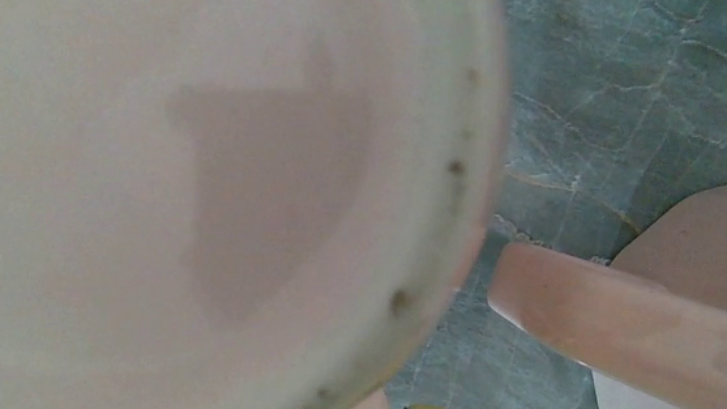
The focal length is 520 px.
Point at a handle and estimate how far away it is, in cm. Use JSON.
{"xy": [674, 348], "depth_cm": 7.1}
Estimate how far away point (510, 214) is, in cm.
13.2
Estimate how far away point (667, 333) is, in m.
0.07
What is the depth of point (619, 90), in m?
0.13
